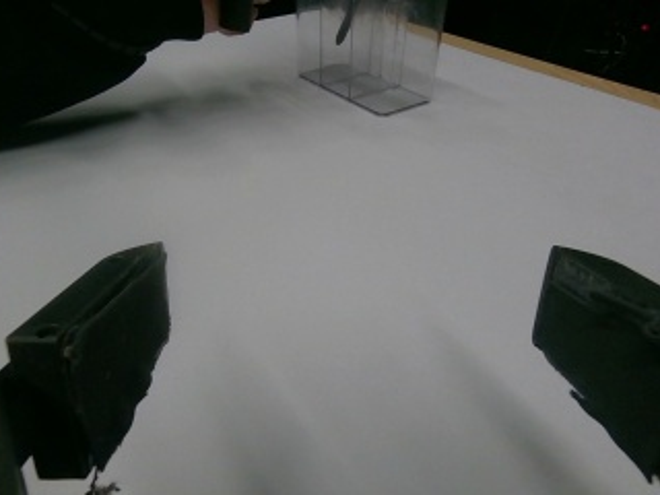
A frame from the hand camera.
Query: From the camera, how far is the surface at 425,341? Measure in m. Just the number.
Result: 0.190
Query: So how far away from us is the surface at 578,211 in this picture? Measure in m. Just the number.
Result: 0.263
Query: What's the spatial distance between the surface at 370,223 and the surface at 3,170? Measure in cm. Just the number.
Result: 25.6
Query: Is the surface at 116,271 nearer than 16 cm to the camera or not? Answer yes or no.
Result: Yes
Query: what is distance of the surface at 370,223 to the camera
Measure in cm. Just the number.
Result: 25.2
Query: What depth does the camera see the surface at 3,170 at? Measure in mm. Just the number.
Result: 297
